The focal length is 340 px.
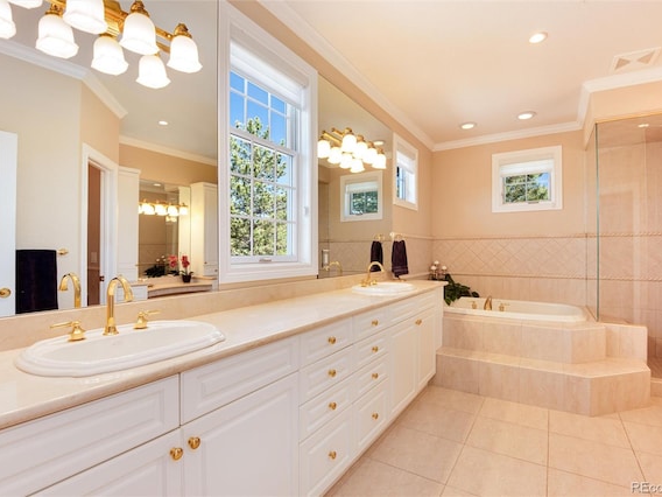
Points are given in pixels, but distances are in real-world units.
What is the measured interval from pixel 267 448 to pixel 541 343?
8.75 feet

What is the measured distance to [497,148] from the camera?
4.29 m

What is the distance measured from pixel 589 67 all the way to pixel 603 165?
110 cm

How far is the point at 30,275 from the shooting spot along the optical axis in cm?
111

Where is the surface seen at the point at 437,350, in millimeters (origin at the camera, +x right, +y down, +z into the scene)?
(1000, 955, 3169)

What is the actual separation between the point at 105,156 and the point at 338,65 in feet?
6.29

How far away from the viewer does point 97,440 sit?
78 cm

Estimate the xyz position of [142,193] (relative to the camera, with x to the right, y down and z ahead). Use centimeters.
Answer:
(-78, -23, 140)

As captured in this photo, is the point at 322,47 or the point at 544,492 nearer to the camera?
the point at 544,492

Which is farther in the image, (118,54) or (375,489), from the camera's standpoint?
(375,489)

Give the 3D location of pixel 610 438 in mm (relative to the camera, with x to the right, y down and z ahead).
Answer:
(1833, 1243, 2212)

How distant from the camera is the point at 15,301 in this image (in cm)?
108

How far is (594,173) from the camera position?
347 cm

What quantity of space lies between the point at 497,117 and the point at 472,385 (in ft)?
9.22

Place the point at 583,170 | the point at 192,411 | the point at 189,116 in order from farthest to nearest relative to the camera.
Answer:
the point at 583,170 > the point at 189,116 > the point at 192,411

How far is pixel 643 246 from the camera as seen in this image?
3392 millimetres

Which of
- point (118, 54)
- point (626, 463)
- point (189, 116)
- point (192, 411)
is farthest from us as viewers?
point (626, 463)

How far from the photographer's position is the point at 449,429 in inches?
92.1

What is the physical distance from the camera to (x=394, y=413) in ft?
7.22

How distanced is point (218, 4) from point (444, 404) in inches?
121

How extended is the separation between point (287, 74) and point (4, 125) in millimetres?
1532

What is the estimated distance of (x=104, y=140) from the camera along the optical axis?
50.8 inches
